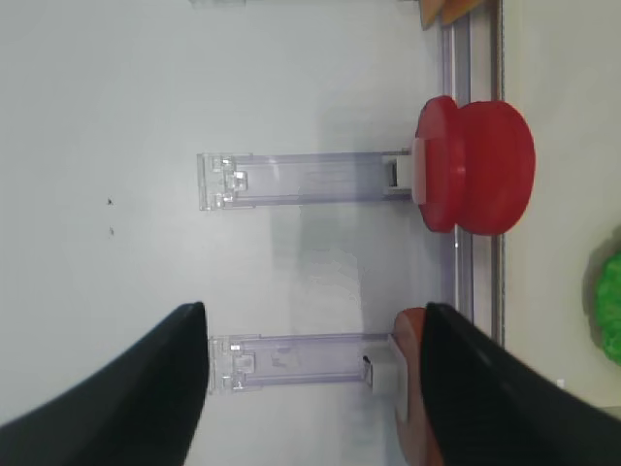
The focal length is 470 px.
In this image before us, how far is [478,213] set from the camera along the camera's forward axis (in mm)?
262

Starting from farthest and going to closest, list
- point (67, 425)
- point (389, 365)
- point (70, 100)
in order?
point (70, 100)
point (389, 365)
point (67, 425)

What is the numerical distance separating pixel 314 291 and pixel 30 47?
252mm

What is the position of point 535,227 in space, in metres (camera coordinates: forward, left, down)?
(0.338, -0.158, 0.011)

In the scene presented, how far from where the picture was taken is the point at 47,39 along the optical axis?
0.319 meters

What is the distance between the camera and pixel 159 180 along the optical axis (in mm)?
326

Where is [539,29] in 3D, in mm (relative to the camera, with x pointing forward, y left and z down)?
(329, -156, -125)

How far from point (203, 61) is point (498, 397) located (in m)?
0.298

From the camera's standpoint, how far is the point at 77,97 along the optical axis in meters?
0.321

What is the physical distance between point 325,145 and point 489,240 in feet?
0.435

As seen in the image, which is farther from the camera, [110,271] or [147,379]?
[110,271]

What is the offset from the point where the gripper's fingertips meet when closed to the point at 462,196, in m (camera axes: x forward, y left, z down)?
(0.136, -0.080, -0.036)

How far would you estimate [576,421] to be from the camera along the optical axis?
6.8cm

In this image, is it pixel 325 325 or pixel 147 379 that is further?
pixel 325 325

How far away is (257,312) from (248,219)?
0.214ft

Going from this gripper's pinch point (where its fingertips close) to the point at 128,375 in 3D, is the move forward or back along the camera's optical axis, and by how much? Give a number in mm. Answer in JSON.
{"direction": "back", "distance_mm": 38}

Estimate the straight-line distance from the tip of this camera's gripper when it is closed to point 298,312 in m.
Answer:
0.218

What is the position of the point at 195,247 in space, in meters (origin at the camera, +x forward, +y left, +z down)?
(0.329, 0.080, 0.025)

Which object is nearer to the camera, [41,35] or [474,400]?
[474,400]

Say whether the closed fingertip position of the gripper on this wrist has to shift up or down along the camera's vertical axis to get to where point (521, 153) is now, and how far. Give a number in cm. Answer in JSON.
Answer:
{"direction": "up", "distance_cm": 5.8}

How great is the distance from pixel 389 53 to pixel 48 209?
0.255 metres

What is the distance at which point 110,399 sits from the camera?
0.075 metres

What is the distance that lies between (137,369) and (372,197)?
0.261 m

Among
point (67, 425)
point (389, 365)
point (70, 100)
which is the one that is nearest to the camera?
point (67, 425)

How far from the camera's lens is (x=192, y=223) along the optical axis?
32.8 cm

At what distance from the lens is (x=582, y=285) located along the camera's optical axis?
342mm

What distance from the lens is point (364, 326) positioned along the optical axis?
33.8cm
